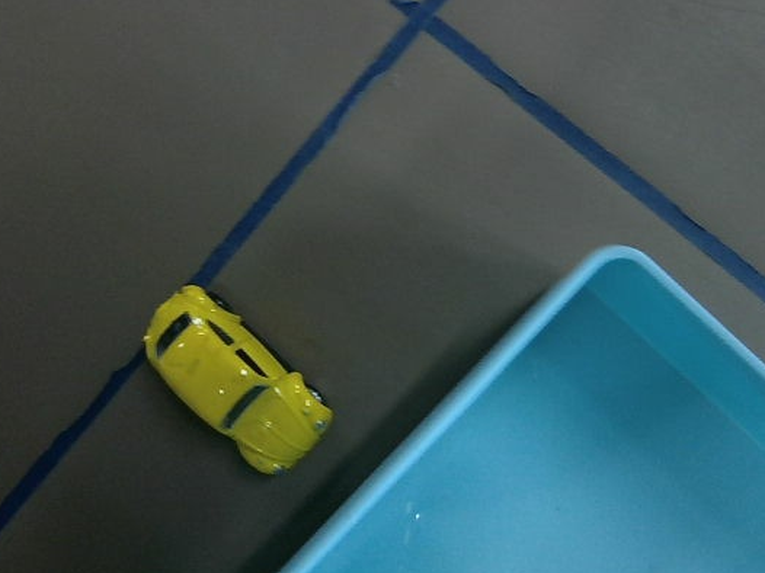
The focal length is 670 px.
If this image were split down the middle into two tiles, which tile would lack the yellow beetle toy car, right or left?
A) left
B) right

B) right

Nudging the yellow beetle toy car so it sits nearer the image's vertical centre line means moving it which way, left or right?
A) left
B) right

B) right

